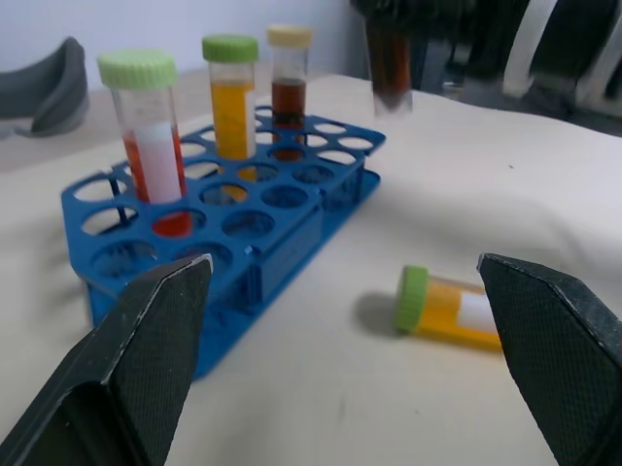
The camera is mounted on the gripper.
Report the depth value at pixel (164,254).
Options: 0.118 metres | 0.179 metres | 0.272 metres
0.179 metres

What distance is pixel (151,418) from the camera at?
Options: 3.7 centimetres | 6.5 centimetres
6.5 centimetres

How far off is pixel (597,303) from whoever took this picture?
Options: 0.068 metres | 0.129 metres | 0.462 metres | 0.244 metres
0.068 metres

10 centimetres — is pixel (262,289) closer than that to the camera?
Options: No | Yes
No

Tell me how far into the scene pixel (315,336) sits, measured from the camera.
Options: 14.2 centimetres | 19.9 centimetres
19.9 centimetres

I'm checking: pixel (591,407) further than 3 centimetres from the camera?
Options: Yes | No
Yes

